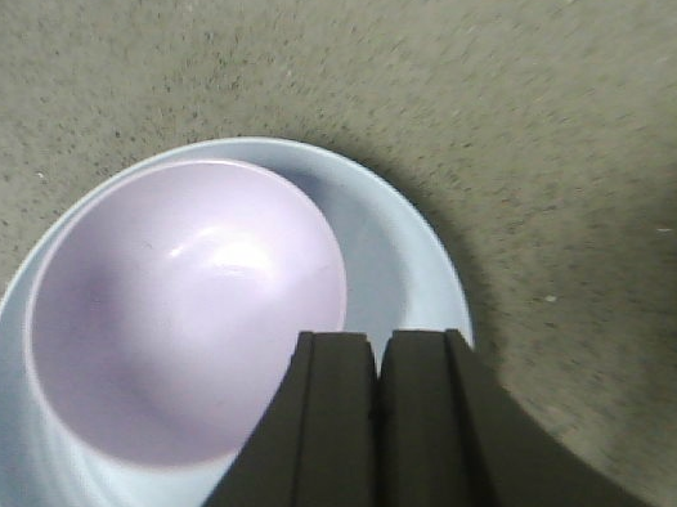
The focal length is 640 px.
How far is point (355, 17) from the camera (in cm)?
40.8
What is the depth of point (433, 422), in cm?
8.9
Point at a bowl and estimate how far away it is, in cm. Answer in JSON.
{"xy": [176, 292], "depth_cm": 32.5}
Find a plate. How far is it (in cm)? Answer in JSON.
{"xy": [48, 487], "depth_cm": 28.5}
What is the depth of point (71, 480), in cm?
29.1
